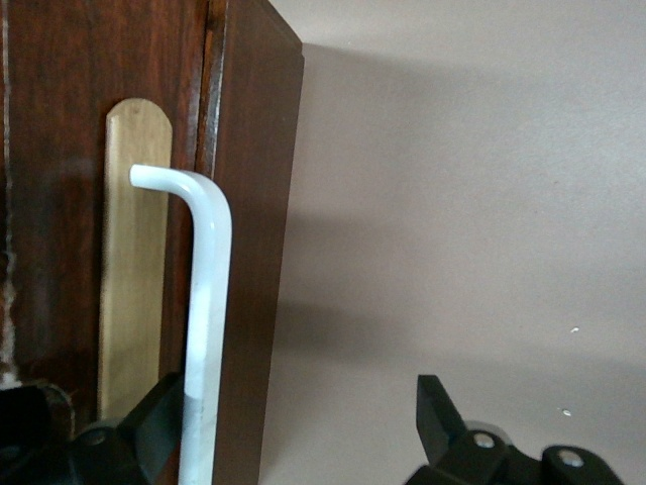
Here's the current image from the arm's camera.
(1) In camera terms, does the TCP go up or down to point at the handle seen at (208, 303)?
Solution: Up.
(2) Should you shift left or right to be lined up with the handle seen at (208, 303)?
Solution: Left.
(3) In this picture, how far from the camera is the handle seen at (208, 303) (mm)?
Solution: 126 millimeters.
